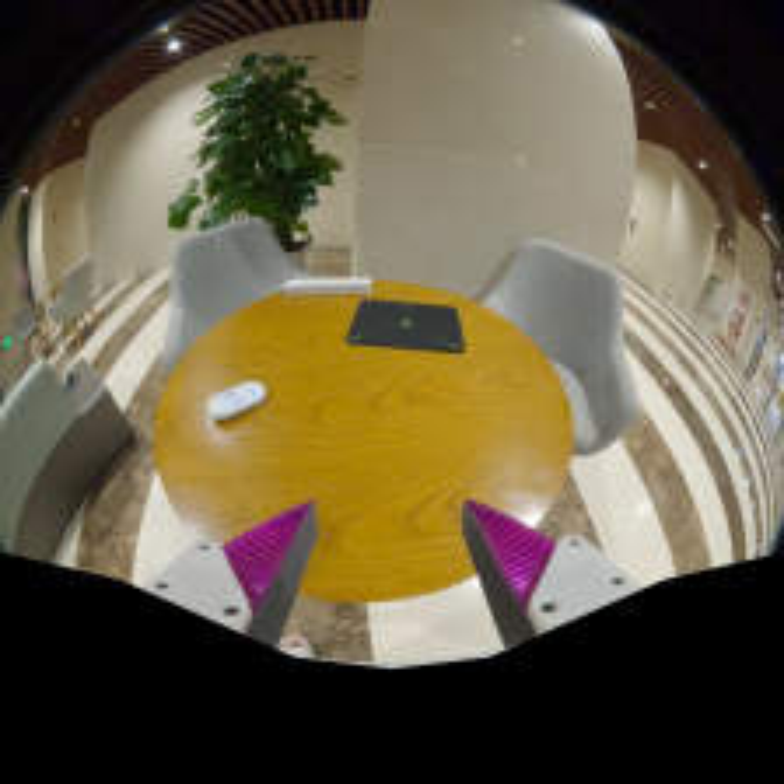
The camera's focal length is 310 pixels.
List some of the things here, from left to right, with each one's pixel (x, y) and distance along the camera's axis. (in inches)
gray chair: [222, 271], 44.0 in
white rectangular box: [320, 285], 30.1 in
black laptop: [376, 323], 26.5 in
gray chair: [568, 302], 42.4 in

